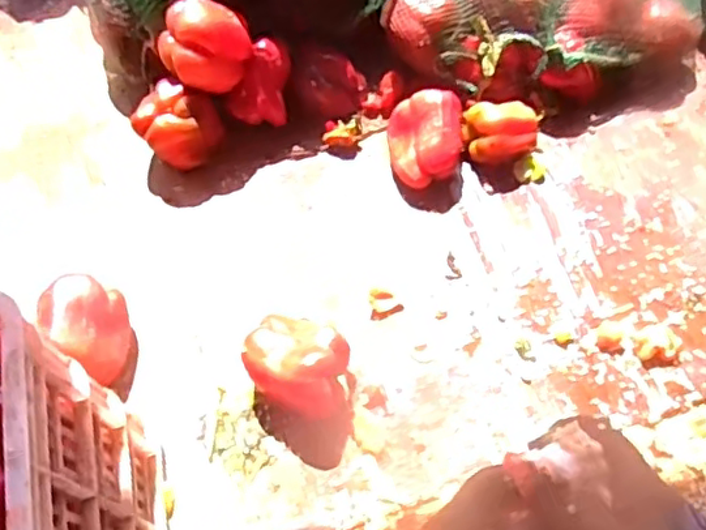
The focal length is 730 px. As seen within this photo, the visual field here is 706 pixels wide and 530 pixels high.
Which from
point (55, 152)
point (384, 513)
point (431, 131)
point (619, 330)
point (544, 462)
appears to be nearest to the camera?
point (544, 462)

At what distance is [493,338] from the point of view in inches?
32.33

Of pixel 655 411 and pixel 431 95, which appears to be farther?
pixel 431 95

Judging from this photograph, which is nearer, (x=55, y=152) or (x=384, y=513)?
(x=384, y=513)

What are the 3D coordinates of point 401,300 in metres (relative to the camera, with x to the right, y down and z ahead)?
(0.056, 0.042, 0.846)

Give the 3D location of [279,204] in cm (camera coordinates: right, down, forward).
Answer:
(-9.5, -7.9, 95.0)

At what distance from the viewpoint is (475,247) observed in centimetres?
88.7

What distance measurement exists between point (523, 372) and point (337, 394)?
21.2 centimetres

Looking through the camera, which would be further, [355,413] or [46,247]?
[46,247]

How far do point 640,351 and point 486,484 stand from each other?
0.455 metres

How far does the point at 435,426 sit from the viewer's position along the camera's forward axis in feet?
2.529

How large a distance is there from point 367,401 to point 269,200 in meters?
0.312

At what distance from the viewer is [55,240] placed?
95.1cm

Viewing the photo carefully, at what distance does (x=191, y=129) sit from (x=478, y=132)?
1.191 ft

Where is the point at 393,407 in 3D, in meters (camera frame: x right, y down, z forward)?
(0.044, 0.155, 0.787)

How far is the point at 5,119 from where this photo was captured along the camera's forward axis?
3.514 ft

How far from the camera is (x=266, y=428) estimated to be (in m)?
0.785

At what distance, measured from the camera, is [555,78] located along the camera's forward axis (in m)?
0.954

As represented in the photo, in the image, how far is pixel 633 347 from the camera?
80.0 centimetres

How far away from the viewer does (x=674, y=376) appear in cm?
77.9

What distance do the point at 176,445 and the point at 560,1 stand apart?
73.1 cm

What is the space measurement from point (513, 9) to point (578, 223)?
11.44 inches

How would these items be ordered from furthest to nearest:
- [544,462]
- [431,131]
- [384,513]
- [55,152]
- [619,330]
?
[55,152] → [431,131] → [619,330] → [384,513] → [544,462]
